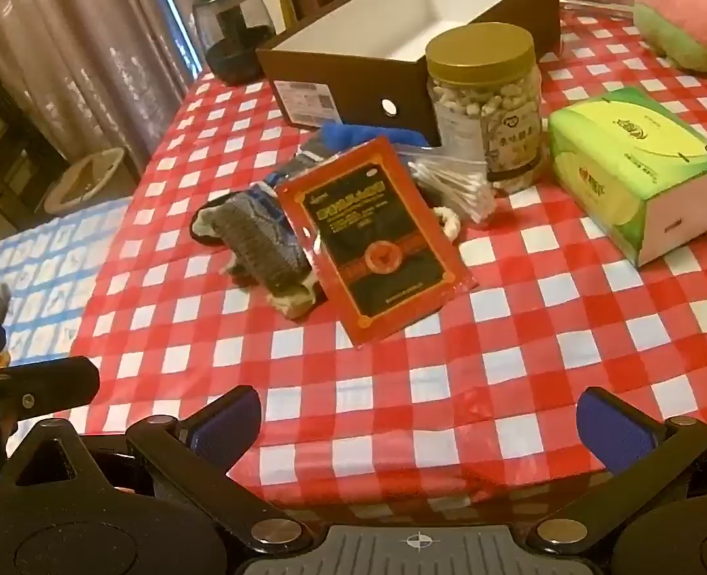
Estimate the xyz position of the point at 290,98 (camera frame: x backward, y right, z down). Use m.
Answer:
(-0.563, -0.082, -0.229)

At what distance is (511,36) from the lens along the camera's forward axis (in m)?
0.352

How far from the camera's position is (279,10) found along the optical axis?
1.037 meters

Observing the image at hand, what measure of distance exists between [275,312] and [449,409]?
0.174 metres

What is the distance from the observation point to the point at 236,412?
0.116m

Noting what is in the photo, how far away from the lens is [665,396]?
0.266 metres

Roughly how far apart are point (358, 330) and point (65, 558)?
1.075ft

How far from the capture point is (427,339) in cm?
35.7

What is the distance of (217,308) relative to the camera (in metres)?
0.437

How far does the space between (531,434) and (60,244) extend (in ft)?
4.186

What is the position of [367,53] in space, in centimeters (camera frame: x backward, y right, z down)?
(-65.9, 1.3, -34.3)

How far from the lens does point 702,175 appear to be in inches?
10.81

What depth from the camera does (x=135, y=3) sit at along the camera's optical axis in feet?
4.750

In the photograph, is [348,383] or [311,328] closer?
[348,383]

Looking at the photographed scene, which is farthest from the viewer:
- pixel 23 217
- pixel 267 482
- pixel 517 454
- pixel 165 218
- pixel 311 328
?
pixel 23 217

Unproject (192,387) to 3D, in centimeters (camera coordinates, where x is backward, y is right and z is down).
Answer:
(-38.7, -13.6, 8.3)

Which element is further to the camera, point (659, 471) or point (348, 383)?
point (348, 383)

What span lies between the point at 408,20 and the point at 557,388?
2.063 ft

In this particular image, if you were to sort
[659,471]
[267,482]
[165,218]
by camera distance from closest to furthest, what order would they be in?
[659,471] → [267,482] → [165,218]

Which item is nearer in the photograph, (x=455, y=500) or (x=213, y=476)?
(x=213, y=476)

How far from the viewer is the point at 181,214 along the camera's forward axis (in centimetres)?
55.1

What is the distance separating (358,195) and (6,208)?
2.068 meters

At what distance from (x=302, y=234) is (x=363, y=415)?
158 millimetres
